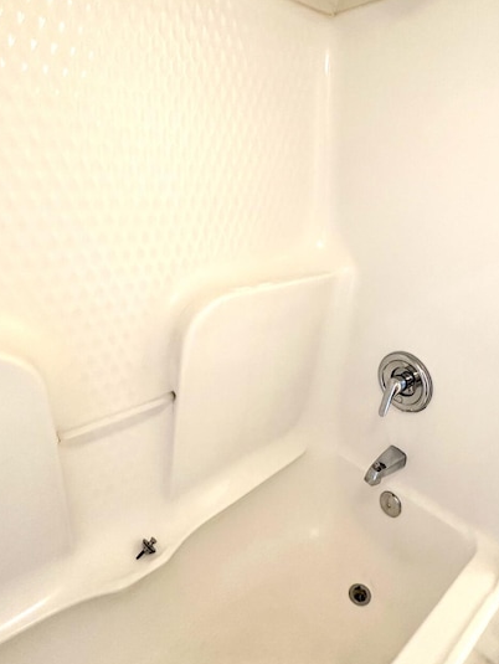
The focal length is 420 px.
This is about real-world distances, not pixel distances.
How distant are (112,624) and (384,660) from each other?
0.71 m

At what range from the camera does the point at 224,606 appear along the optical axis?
1.31m

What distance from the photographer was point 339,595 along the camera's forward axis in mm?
1370

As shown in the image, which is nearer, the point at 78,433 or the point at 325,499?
the point at 78,433

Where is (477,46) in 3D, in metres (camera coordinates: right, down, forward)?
(0.52, -0.65, 0.83)

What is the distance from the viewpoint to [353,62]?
1.10 m

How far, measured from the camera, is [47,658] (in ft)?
3.51

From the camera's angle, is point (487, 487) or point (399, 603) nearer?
point (487, 487)

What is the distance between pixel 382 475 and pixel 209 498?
496 millimetres

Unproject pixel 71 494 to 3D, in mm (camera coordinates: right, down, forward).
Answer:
(-397, 358, 1058)

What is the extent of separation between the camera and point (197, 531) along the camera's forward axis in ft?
4.06

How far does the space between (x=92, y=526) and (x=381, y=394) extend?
0.84m

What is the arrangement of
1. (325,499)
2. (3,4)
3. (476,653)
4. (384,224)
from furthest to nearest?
1. (325,499)
2. (384,224)
3. (476,653)
4. (3,4)

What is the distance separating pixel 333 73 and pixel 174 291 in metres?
0.80

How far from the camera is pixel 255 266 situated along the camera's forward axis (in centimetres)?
120

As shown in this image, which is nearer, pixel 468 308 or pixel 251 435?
pixel 468 308

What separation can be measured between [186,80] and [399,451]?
3.79 ft

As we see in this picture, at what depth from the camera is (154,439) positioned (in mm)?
1131

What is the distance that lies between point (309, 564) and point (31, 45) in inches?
61.3

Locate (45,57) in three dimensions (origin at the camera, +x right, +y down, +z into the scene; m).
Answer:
(-0.38, -0.52, 0.76)

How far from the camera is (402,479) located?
1.28 meters

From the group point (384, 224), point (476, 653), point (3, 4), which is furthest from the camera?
point (384, 224)

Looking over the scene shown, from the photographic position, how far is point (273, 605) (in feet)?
4.40
